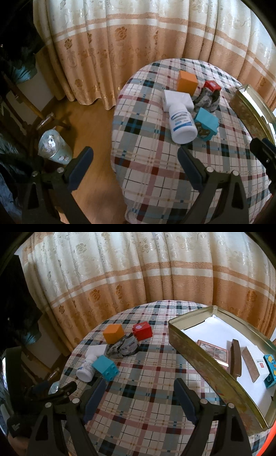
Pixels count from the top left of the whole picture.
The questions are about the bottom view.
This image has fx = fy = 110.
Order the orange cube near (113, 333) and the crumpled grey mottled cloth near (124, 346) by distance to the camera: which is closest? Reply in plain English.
Between the orange cube near (113, 333) and the crumpled grey mottled cloth near (124, 346), the lens is nearest to the crumpled grey mottled cloth.
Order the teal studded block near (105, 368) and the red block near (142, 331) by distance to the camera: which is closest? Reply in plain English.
Between the teal studded block near (105, 368) and the red block near (142, 331), the lens is nearest to the teal studded block.
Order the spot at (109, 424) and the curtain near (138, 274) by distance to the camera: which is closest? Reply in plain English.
Between the spot at (109, 424) and the curtain near (138, 274), the lens is nearest to the spot at (109, 424).
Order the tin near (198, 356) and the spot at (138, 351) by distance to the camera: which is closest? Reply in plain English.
Between the tin near (198, 356) and the spot at (138, 351), the lens is nearest to the tin near (198, 356).
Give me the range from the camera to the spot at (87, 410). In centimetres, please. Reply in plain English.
From the viewpoint of this photo, the spot at (87, 410) is 6.4 cm away.
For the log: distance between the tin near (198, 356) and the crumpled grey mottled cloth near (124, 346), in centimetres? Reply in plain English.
The tin near (198, 356) and the crumpled grey mottled cloth near (124, 346) sit about 14.0 cm from each other.
